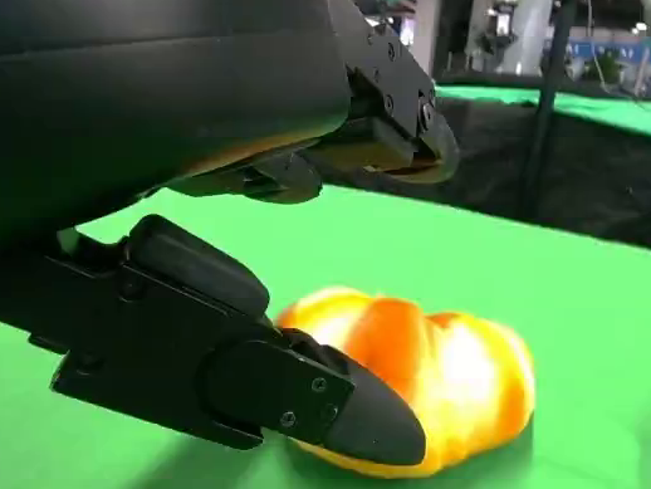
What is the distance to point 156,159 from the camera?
6.6cm

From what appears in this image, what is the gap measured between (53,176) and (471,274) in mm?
325

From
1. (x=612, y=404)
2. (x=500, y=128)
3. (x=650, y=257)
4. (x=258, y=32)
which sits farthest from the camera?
(x=500, y=128)

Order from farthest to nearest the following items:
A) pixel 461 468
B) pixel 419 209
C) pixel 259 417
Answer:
pixel 419 209 > pixel 461 468 > pixel 259 417

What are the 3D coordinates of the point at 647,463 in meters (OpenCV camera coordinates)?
(0.123, 0.084, 0.176)

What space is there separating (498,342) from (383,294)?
141mm

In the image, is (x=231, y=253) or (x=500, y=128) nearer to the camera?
(x=231, y=253)

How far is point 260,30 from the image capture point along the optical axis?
7.4 centimetres

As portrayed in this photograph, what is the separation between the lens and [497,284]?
336 millimetres

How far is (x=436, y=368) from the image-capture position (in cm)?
15.7

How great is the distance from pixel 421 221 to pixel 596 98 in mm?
691

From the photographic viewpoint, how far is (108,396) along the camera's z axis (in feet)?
0.282

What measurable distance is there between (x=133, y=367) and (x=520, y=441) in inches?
6.24

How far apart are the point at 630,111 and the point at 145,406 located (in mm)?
965

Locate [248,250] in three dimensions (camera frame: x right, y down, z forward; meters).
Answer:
(-0.057, 0.005, 0.377)

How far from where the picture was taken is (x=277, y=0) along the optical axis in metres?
0.076

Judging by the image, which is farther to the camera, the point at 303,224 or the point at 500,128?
the point at 500,128

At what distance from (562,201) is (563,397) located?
70.2cm

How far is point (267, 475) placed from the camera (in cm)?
16.8

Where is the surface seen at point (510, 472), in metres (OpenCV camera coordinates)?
(0.067, 0.083, 0.171)

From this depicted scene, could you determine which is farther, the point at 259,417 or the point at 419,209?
the point at 419,209

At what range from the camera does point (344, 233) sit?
17.06 inches

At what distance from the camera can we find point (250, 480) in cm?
16.5
